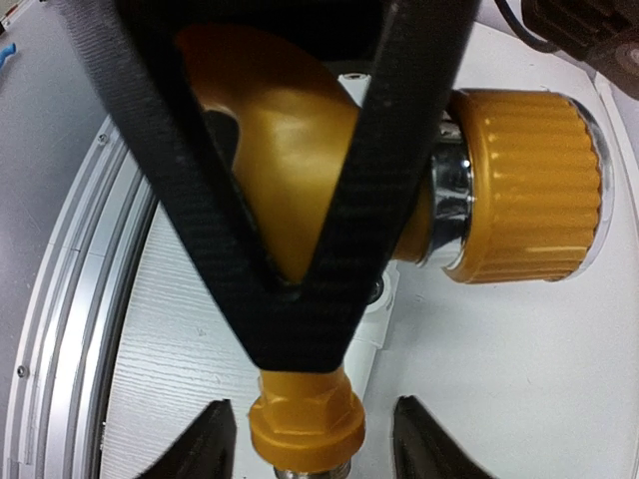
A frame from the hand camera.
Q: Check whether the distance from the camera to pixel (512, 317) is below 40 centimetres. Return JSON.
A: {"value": true}
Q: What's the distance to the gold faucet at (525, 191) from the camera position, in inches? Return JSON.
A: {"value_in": 2.1}
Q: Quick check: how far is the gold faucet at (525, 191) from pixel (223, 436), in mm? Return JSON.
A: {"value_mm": 92}
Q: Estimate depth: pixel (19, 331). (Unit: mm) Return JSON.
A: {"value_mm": 224}
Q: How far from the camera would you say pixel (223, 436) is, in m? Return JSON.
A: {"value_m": 0.081}
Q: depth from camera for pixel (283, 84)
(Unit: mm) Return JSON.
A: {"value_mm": 56}
